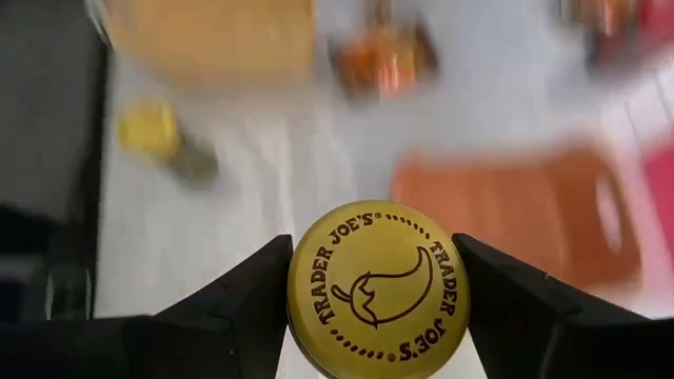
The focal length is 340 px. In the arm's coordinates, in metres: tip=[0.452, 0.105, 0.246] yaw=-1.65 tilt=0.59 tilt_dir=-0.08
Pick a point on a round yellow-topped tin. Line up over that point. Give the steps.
Round yellow-topped tin: pixel (379, 287)
Going straight down, the gripper lands at: (376, 247)
Gap right in the image ~ -0.001 m
Gap up in the image ~ -0.012 m
Image right, in the arm's axes = (cos(yaw), sin(yaw)) = (cos(-1.65), sin(-1.65)) = (-0.079, -0.997)
Image up, in the arm's axes = (-sin(yaw), cos(yaw)) = (0.997, -0.079)
Move = gap right * image right + gap up * image up = -0.001 * (-0.079, -0.997) + (-0.012) * (0.997, -0.079) = (-0.012, 0.002) m
Target = tip + move = (0.452, 0.105) + (-0.012, 0.002) = (0.440, 0.107) m
Length of the move = sqrt((-0.012)**2 + 0.002**2) = 0.012 m
Lined up before the move (within 0.02 m)? 0.012 < 0.02, so yes
